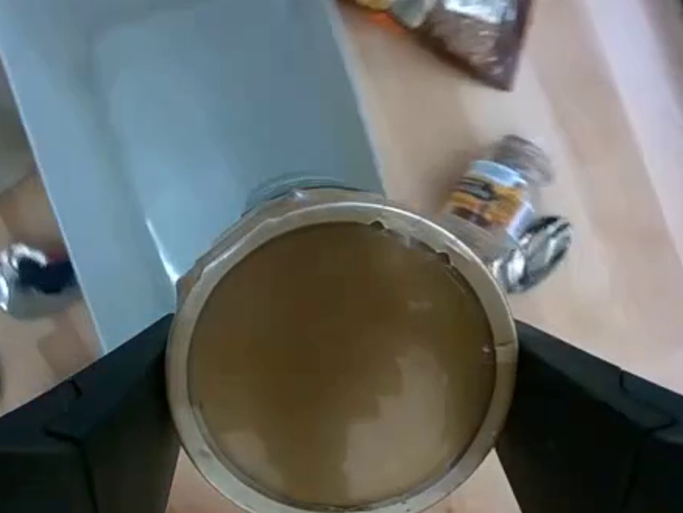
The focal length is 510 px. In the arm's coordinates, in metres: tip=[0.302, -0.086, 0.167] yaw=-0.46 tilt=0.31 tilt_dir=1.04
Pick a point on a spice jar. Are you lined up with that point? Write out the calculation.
Spice jar: at (339, 384)
Going straight down, the gripper lands at: (341, 340)
Error right in the picture ≈ -0.003 m
Error up in the picture ≈ -0.001 m
Picture right, in the arm's axes = (cos(yaw), sin(yaw)) = (cos(-0.46), sin(-0.46)) = (0.896, -0.444)
Picture up, in the arm's axes = (-sin(yaw), cos(yaw)) = (0.444, 0.896)
Move = error right * picture right + error up * picture up = -0.003 * (0.896, -0.444) + (-0.001) * (0.444, 0.896) = (-0.003, 0.000) m
Target = tip + move = (0.302, -0.086) + (-0.003, 0.000) = (0.299, -0.086) m
Distance to move = sqrt((-0.003)^2 + 0.000^2) = 0.003 m
Lined up (within 0.02 m)? 0.003 < 0.02, so yes
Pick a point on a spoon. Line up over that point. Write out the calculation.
Spoon: at (541, 244)
Going straight down, the gripper lands at: (341, 340)
Error right in the picture ≈ 0.131 m
Error up in the picture ≈ 0.017 m
Picture right, in the arm's axes = (cos(yaw), sin(yaw)) = (cos(-0.46), sin(-0.46)) = (0.896, -0.444)
Picture up, in the arm's axes = (-sin(yaw), cos(yaw)) = (0.444, 0.896)
Move = error right * picture right + error up * picture up = 0.131 * (0.896, -0.444) + 0.017 * (0.444, 0.896) = (0.125, -0.043) m
Target = tip + move = (0.302, -0.086) + (0.125, -0.043) = (0.427, -0.129) m
Distance to move = sqrt(0.125^2 + (-0.043)^2) = 0.132 m
Lined up before the move (within 0.02 m)? 0.132 >= 0.02, so no
